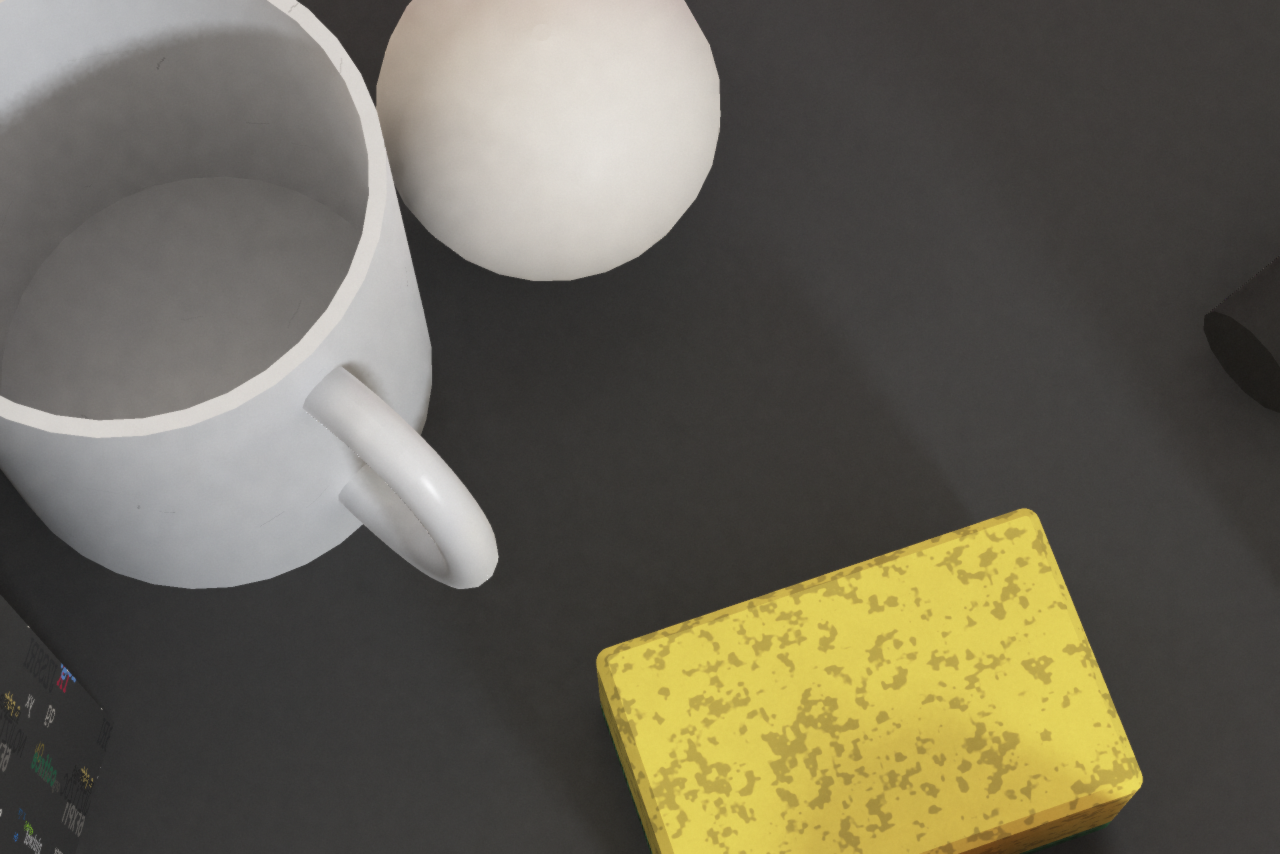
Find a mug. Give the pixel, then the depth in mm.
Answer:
(201, 281), 569 mm

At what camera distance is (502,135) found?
20.36 inches

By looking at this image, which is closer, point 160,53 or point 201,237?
point 160,53

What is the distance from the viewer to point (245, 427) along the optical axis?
1.551 feet

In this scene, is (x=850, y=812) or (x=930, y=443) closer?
(x=850, y=812)

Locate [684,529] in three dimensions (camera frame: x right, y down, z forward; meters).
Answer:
(0.009, 0.020, 0.557)

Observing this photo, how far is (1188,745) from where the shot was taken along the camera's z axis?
0.543 m

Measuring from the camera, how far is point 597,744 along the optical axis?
0.544 m

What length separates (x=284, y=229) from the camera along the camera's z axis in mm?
573

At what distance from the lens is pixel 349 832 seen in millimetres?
539

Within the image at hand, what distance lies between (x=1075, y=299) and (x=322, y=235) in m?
0.153

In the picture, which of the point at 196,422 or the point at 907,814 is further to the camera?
the point at 907,814

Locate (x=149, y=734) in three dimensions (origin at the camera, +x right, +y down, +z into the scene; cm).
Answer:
(-9.4, 5.9, 54.5)

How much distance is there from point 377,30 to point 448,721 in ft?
0.485

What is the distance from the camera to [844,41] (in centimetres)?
58.9

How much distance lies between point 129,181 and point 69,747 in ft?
0.395

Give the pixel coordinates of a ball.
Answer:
[548,127]

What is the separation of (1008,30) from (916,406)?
8.5 centimetres

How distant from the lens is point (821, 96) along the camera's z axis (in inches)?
23.04
